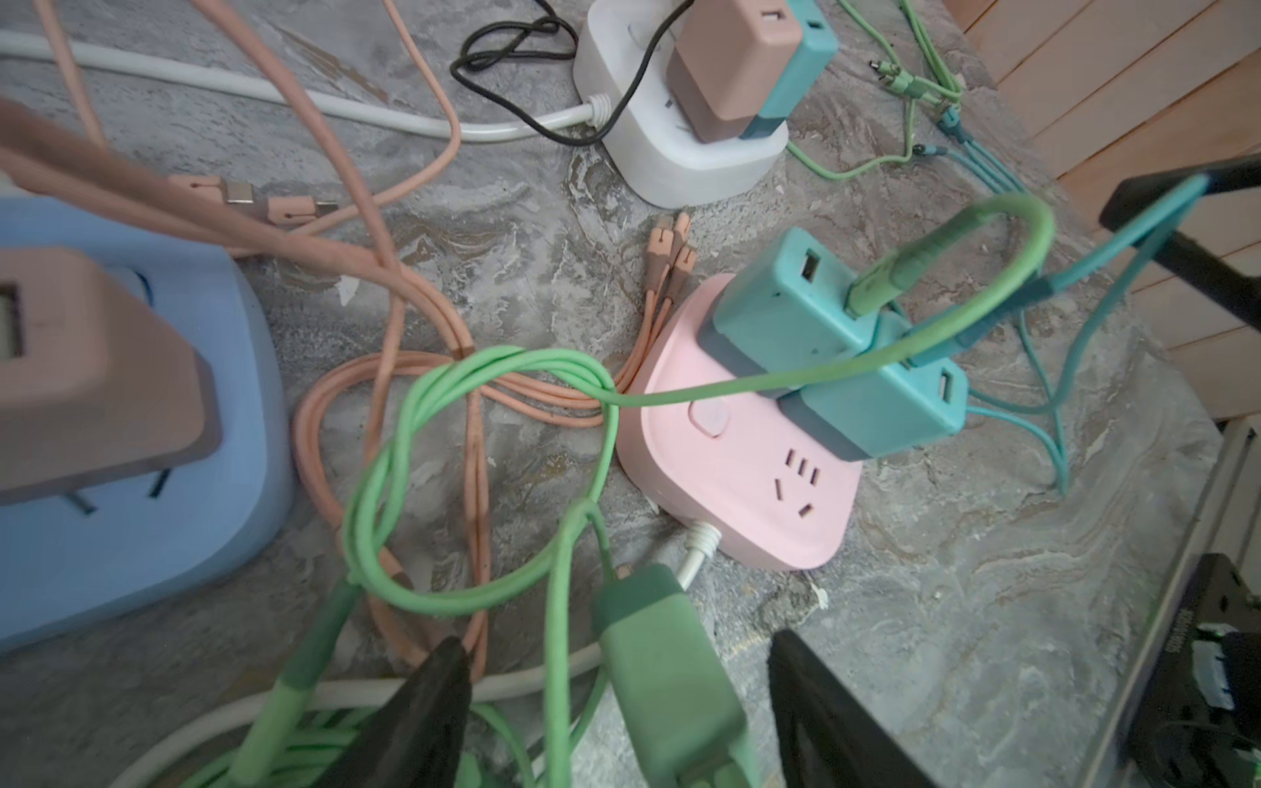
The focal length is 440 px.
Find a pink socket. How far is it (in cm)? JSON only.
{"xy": [751, 491], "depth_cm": 16.2}
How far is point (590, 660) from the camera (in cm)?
14.3
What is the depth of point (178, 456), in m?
0.098
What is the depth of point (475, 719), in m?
0.137
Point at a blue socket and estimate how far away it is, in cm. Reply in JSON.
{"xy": [198, 514], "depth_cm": 10.4}
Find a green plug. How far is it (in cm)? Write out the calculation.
Location: (668, 674)
Edge pixels: (619, 706), (723, 668)
Size in the image = sqrt((723 - 619)^2 + (706 - 668)^2) = 111 px
Actual size: about 2.6 cm
Distance from the camera = focal length * actual size / size in the image = 440 * 2.6 / 111 = 10.3 cm
